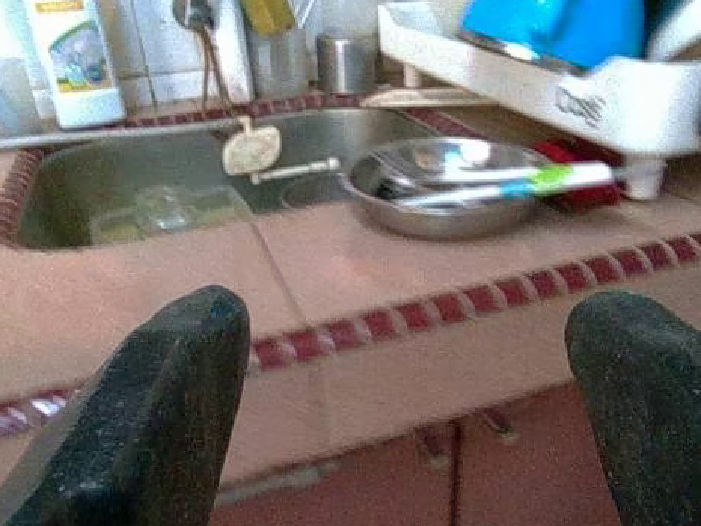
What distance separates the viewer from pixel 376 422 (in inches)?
13.00

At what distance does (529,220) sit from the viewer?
40.1 cm

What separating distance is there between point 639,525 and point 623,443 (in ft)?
0.04

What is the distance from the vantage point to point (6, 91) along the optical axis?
0.62 meters

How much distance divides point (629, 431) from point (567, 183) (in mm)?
296

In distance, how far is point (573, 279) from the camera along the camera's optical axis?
342 mm

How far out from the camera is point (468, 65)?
550 mm

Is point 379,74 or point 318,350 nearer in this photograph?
point 318,350

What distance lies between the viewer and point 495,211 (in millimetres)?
373

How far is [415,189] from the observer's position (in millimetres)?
423

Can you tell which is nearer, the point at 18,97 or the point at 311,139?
the point at 18,97

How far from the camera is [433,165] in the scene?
1.444 feet

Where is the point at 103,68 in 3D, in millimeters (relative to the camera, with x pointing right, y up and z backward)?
(-271, 212, -665)

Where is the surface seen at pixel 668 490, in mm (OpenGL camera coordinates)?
(38, -27, -72)

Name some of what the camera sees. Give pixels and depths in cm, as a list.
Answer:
- steel plate (453, 184): 41.7 cm

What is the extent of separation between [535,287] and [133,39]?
1.966 feet

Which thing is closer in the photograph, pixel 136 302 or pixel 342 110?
pixel 136 302

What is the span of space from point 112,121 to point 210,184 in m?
0.13
